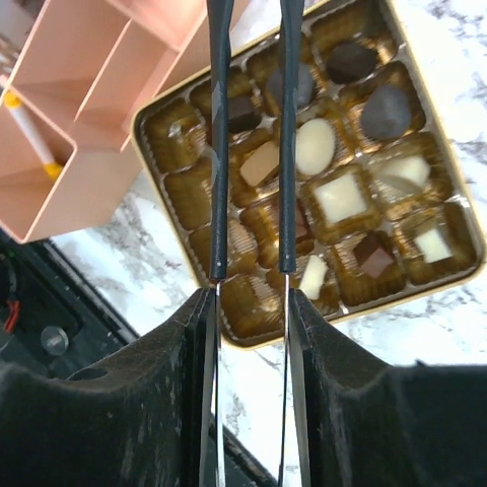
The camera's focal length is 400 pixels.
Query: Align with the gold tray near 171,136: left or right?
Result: That's left.
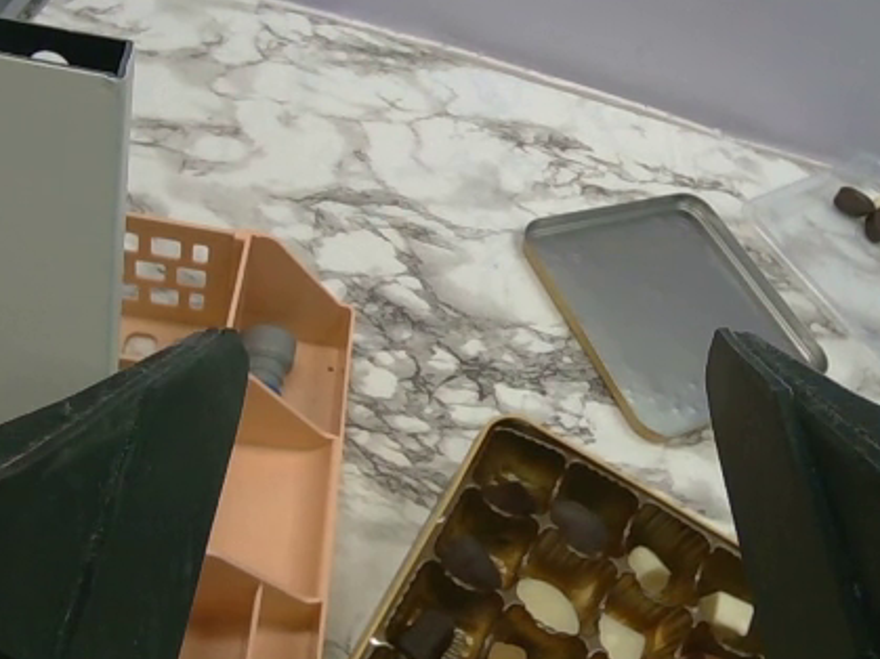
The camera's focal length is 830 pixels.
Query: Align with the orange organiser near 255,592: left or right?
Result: That's left.
